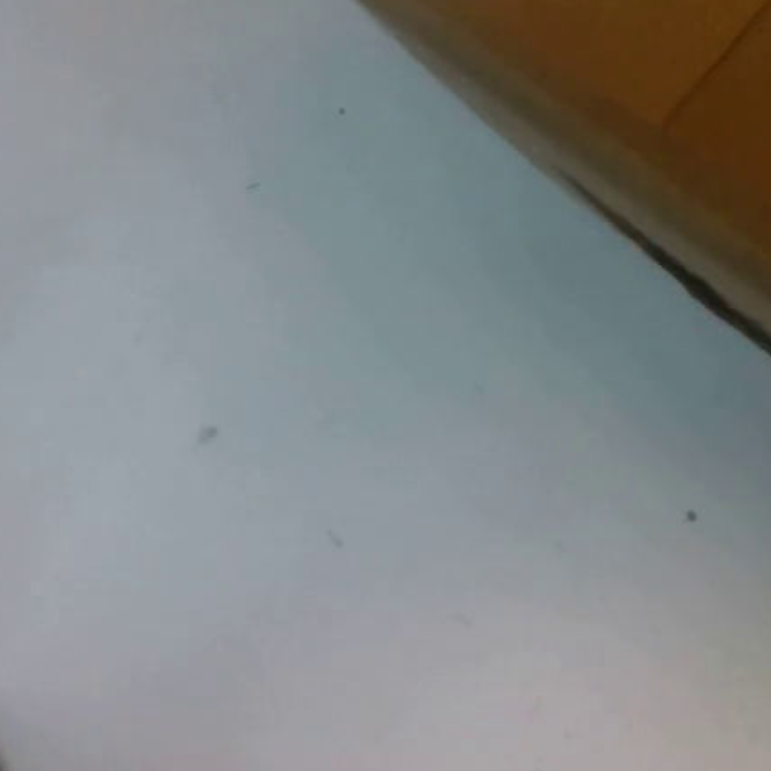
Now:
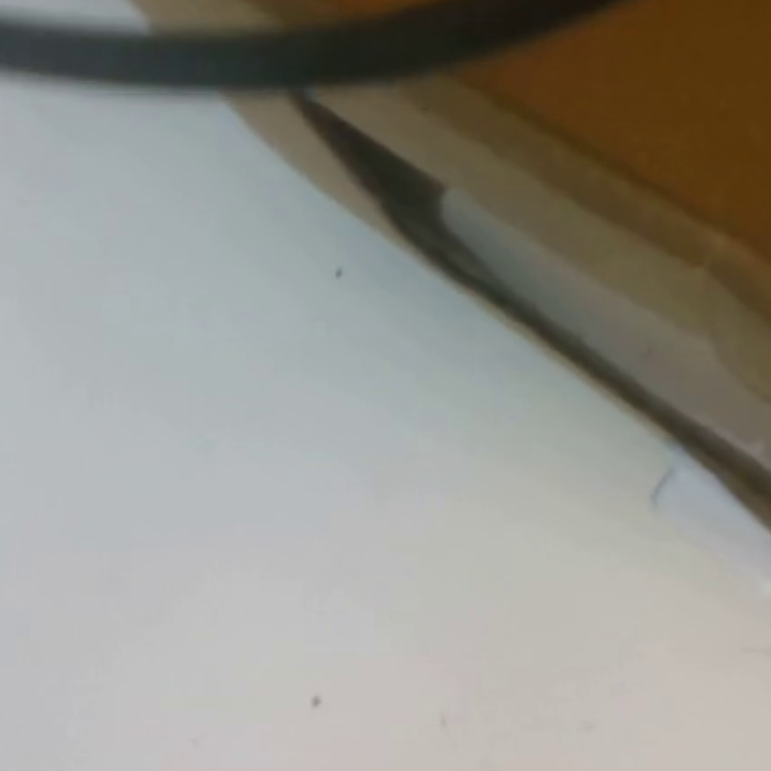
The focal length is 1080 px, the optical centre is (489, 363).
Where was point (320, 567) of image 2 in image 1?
[703, 394]
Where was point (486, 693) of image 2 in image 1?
out of view
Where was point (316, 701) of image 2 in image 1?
[695, 522]
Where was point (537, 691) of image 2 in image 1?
out of view
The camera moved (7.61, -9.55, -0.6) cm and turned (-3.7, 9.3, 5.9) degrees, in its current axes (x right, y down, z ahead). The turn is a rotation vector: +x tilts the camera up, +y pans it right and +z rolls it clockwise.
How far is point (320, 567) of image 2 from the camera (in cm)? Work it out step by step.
Match in image 1: (703, 394)
Lens distortion: small
Corrected for the turn = (703, 394) rotated by (3.7, -9.3, -5.9) degrees = (524, 311)
Shift in y = 311 - 567 = -256 px
Pixels from centre = 311 - 363 = -52 px
Depth = (focal length * move down - pixels from centre * move ahead) / shift = (1080 * (-9.55) - (-52) * (-0.6)) / (-256) = (-10314 - 31.2) / (-256) = -10345.2 / (-256) = 40.4 cm
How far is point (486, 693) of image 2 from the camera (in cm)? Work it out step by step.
Match in image 1: out of view, so can't triangulate
Depth by eye ≈ 37.9 cm
